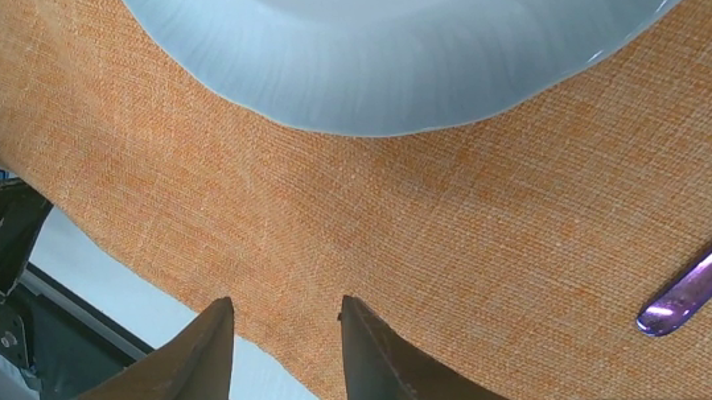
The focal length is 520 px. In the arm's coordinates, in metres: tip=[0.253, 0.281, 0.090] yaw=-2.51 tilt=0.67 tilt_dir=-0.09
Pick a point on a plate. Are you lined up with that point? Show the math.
Plate: at (337, 29)
Going straight down, the gripper lands at: (379, 225)
Error right in the image ≈ -0.008 m
Error up in the image ≈ 0.072 m
Image right, in the arm's axes = (cos(yaw), sin(yaw)) = (cos(-2.51), sin(-2.51)) = (-0.807, -0.590)
Image up, in the arm's axes = (-sin(yaw), cos(yaw)) = (0.590, -0.807)
Move = error right × image right + error up × image up = -0.008 × (-0.807, -0.590) + 0.072 × (0.590, -0.807) = (0.049, -0.053) m
Goal = tip + move = (0.253, 0.281) + (0.049, -0.053) = (0.302, 0.228) m
Distance to move = √(0.049² + (-0.053)²) = 0.072 m
Lined up (within 0.02 m)? 0.072 ≥ 0.02, so no
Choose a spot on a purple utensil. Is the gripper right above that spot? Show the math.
Purple utensil: at (675, 306)
Going straight down, the gripper lands at: (379, 225)
Error right in the image ≈ 0.101 m
Error up in the image ≈ -0.009 m
Image right, in the arm's axes = (cos(yaw), sin(yaw)) = (cos(-2.51), sin(-2.51)) = (-0.807, -0.590)
Image up, in the arm's axes = (-sin(yaw), cos(yaw)) = (0.590, -0.807)
Move = error right × image right + error up × image up = 0.101 × (-0.807, -0.590) + (-0.009) × (0.590, -0.807) = (-0.087, -0.052) m
Goal = tip + move = (0.253, 0.281) + (-0.087, -0.052) = (0.166, 0.229) m
Distance to move = √((-0.087)² + (-0.052)²) = 0.101 m
Lined up (within 0.02 m)? 0.101 ≥ 0.02, so no
